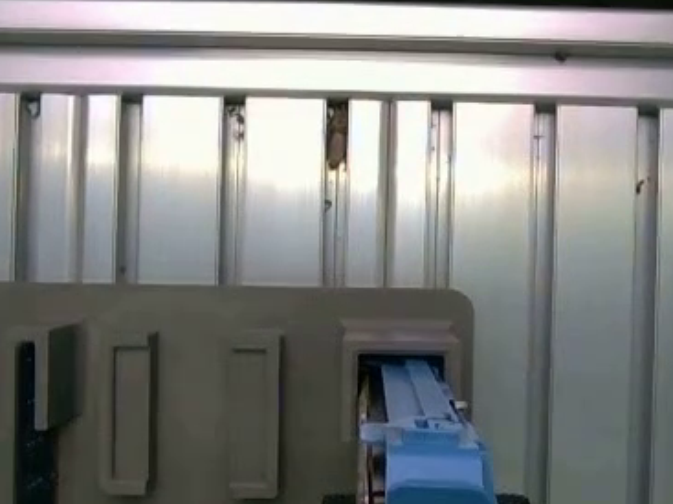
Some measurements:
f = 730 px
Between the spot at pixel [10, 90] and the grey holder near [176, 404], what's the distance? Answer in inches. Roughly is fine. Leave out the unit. 5
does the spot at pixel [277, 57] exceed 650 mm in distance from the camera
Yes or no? no
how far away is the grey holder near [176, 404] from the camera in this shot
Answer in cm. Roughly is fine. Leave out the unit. 27
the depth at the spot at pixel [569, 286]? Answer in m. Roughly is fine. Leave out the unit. 0.28
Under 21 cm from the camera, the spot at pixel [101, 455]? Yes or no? no
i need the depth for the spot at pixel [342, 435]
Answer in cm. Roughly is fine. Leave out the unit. 27
